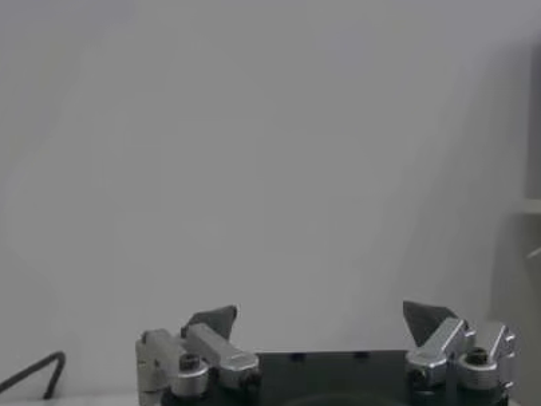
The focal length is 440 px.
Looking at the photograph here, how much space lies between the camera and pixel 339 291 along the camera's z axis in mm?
532

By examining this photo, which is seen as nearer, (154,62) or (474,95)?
(154,62)

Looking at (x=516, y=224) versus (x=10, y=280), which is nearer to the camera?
(x=10, y=280)

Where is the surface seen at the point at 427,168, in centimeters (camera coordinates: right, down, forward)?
(20.3, -4.5, 55.0)

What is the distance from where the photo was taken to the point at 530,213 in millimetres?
524

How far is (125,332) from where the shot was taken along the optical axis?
495 millimetres

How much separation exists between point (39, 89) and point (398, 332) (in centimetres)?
49.8

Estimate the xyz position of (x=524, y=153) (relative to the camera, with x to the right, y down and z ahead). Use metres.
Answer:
(0.349, -0.069, 0.573)

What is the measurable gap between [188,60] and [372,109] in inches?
8.87

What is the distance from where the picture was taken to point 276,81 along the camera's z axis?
1.702ft

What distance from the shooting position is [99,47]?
0.490 m

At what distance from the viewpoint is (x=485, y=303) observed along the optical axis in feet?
1.851

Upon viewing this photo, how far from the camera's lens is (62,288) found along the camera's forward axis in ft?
1.594

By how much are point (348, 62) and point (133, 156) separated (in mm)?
276

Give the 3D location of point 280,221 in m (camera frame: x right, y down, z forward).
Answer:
(0.013, 0.022, 0.520)

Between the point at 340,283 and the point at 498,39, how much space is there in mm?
390

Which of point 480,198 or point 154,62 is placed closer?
point 154,62

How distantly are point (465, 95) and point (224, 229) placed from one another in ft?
1.172

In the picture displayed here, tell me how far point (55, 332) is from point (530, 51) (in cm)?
68.8

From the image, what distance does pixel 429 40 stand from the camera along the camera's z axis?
0.550 m

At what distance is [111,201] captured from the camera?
49.3cm
